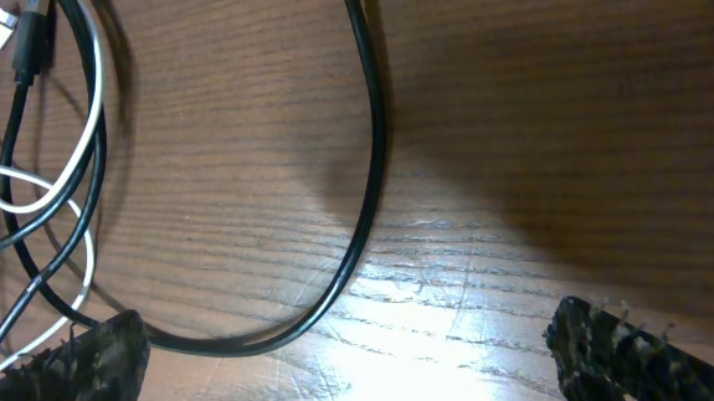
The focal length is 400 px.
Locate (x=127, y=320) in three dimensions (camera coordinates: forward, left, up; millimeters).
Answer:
(85, 50, -26)

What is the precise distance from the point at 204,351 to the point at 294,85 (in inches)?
4.65

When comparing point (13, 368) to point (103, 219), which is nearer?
point (103, 219)

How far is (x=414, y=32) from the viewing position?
12.7 centimetres

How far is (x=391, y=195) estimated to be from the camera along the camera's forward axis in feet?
0.445

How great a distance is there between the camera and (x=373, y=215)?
13.8 centimetres

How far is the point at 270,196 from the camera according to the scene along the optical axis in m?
0.151

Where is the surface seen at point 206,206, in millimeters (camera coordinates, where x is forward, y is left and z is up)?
(162, 62, -3)

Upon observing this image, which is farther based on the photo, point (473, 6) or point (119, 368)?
point (473, 6)

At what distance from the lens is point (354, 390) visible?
5.86 inches

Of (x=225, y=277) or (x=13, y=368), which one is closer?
(x=225, y=277)

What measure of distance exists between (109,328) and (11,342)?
0.211m

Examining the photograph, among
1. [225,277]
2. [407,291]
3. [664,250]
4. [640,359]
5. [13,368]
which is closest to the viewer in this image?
[640,359]

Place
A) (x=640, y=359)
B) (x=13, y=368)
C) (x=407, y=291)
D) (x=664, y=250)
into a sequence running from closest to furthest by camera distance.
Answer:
(x=640, y=359), (x=664, y=250), (x=407, y=291), (x=13, y=368)

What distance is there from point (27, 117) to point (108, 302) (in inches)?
4.02

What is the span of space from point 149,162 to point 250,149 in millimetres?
52

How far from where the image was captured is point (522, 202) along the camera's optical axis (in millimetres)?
123

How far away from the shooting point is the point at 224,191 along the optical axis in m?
0.158

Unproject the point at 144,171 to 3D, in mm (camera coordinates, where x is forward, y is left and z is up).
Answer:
(171, 93, 13)

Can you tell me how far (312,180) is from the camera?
0.475ft

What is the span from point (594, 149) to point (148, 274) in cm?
17.9

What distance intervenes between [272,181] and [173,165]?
1.91 inches

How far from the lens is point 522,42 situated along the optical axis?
0.386ft
